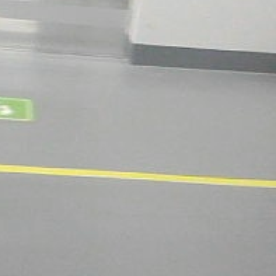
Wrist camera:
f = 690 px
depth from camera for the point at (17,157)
8.1 ft

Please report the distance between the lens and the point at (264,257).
6.7 ft

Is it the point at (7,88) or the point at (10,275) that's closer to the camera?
the point at (10,275)

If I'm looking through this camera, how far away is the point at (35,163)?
8.0 ft

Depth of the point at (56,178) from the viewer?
7.7 ft

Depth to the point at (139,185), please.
7.9 ft

